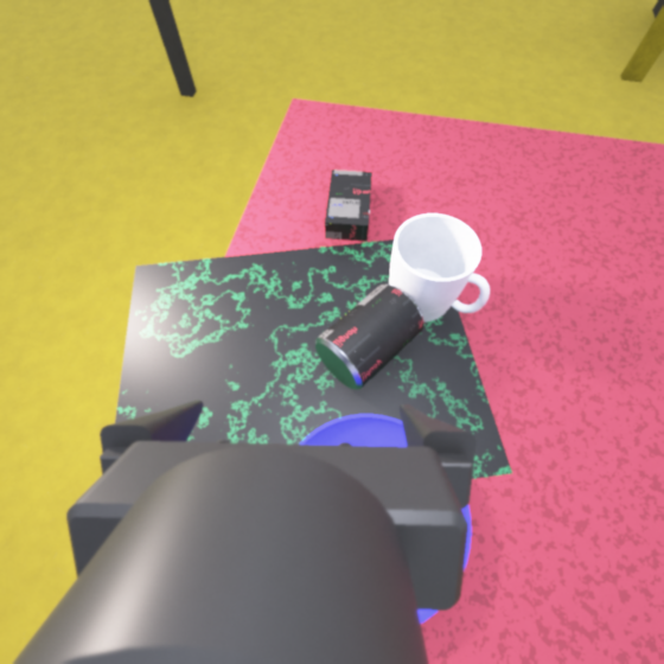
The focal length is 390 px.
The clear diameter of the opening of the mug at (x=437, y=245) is 90 mm.
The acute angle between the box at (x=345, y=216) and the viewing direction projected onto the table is 6°.
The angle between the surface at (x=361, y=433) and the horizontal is 21°.
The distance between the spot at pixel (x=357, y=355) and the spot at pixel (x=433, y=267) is 197 mm.
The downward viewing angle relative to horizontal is 62°.
